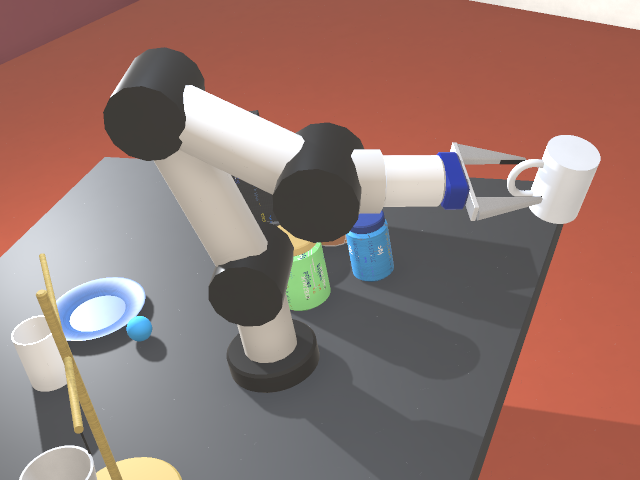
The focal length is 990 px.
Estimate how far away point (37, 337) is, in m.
1.52
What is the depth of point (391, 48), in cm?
391.8
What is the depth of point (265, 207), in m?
1.74
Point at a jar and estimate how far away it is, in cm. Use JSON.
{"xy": [370, 248], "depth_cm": 154.4}
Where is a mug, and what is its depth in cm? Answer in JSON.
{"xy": [559, 178], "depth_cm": 120.2}
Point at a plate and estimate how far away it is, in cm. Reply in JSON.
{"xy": [99, 307], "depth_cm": 165.0}
